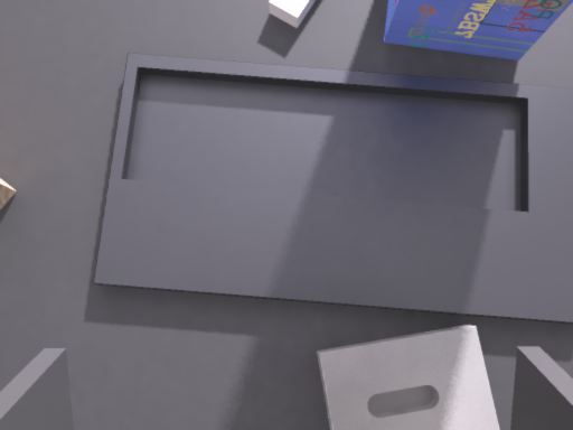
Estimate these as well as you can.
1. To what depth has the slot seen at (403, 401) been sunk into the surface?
approx. 0.8 cm
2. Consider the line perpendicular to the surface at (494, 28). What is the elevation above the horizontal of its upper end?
approx. 0 deg
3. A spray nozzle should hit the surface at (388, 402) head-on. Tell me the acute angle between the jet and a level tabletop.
approx. 90 deg
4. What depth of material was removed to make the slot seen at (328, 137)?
approx. 0.8 cm
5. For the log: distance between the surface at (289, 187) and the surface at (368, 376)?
approx. 8.8 cm
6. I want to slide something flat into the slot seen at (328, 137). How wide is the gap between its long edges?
approx. 5.3 cm
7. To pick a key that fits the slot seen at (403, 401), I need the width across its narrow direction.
approx. 0.9 cm
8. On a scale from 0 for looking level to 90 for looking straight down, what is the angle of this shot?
approx. 79 deg
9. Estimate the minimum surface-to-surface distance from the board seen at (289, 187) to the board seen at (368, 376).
approx. 0.4 cm
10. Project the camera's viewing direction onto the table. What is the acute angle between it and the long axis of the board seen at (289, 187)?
approx. 88 deg
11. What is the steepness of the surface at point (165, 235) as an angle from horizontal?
approx. 0 deg
